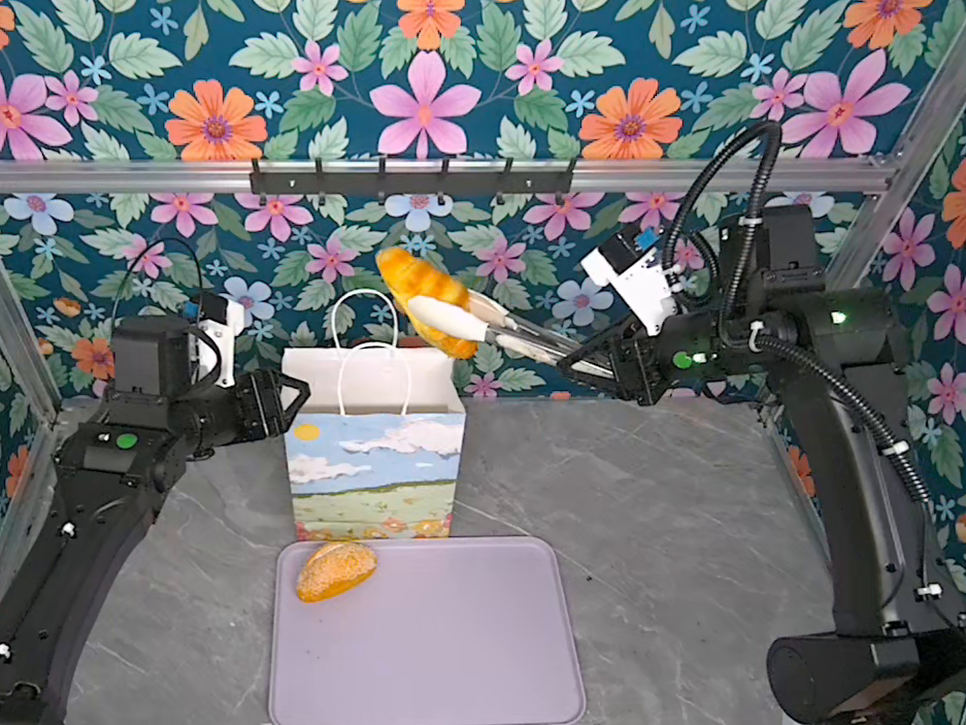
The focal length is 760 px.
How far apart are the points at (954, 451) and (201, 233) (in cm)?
97.7
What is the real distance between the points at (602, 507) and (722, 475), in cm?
20.3
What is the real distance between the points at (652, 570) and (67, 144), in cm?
93.8
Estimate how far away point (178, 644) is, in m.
0.975
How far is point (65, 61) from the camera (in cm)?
85.2
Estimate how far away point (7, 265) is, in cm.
106.8
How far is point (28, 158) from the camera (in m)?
0.944
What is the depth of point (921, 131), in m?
0.893
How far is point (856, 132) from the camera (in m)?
0.920
